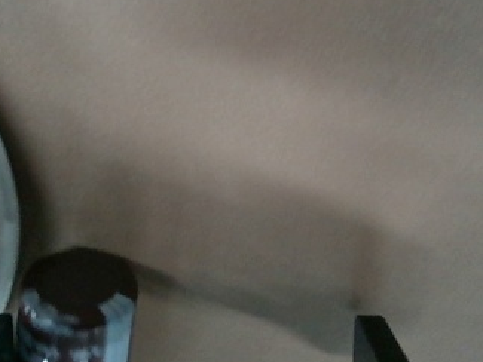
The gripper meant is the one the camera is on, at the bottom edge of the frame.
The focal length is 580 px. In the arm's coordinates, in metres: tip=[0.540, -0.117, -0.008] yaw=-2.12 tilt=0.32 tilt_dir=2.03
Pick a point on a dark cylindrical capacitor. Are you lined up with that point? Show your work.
Dark cylindrical capacitor: pixel (76, 352)
Spot straight below the gripper: (184, 344)
Gap right in the image ≈ -0.020 m
Gap up in the image ≈ 0.019 m
Image right, in the arm's axes = (cos(yaw), sin(yaw)) = (cos(-2.12), sin(-2.12)) = (-0.522, -0.853)
Image up, in the arm's axes = (-sin(yaw), cos(yaw)) = (0.853, -0.522)
Move = gap right × image right + gap up × image up = -0.020 × (-0.522, -0.853) + 0.019 × (0.853, -0.522) = (0.027, 0.007) m
Goal = tip + move = (0.540, -0.117) + (0.027, 0.007) = (0.567, -0.110) m
Length of the move = √(0.027² + 0.007²) = 0.028 m
Lined up (within 0.02 m)? 0.028 ≥ 0.02, so no
